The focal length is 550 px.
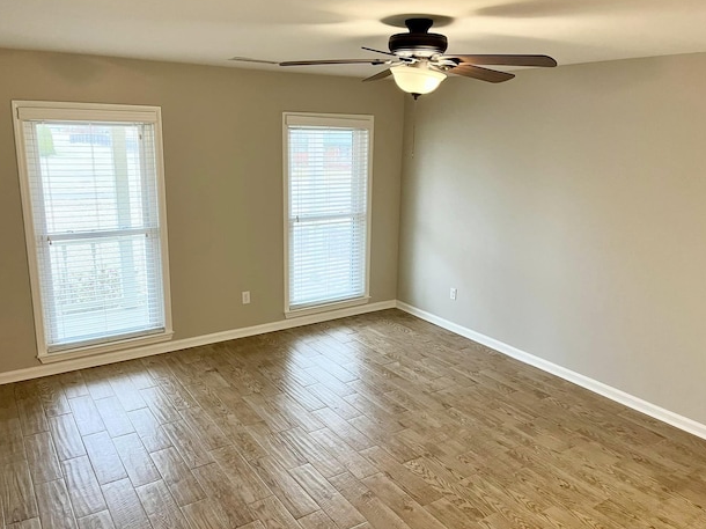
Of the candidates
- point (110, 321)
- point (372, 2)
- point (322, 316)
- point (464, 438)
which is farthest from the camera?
point (322, 316)

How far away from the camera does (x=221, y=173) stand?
449 cm

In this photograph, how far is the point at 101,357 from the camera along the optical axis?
13.9ft

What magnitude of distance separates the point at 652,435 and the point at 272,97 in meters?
3.73

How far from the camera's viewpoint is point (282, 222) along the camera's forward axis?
491 centimetres

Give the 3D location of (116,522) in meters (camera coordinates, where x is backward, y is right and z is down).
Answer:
(-2.55, -1.10, 1.20)

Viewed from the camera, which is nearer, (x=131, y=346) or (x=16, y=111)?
(x=16, y=111)

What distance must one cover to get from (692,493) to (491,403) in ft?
4.09

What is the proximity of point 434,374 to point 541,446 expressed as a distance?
1093 mm

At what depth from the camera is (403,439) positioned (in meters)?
3.32

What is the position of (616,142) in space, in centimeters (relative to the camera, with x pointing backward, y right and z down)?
(-366, 175, -81)

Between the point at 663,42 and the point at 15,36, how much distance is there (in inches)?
140

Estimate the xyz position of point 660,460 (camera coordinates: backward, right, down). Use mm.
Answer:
(-3152, 1750, 1113)

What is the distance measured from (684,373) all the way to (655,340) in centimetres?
25

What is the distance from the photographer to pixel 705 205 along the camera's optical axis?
327 centimetres

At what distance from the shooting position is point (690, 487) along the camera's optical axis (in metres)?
2.90

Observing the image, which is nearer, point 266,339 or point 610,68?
point 610,68

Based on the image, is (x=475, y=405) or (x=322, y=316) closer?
(x=475, y=405)

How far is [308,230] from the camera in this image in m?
5.11

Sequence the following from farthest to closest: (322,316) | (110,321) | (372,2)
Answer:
(322,316) > (110,321) > (372,2)

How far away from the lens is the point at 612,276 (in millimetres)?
3797

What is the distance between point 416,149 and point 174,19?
10.1 feet

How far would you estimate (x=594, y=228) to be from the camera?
12.7 feet
